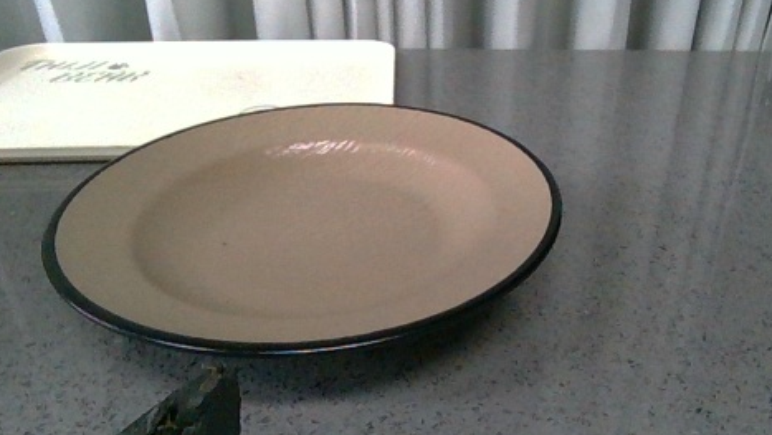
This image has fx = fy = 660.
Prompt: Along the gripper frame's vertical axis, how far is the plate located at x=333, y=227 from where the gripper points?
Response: Down by 9.6 cm.

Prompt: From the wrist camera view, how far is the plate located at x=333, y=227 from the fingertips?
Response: 24.8 cm.

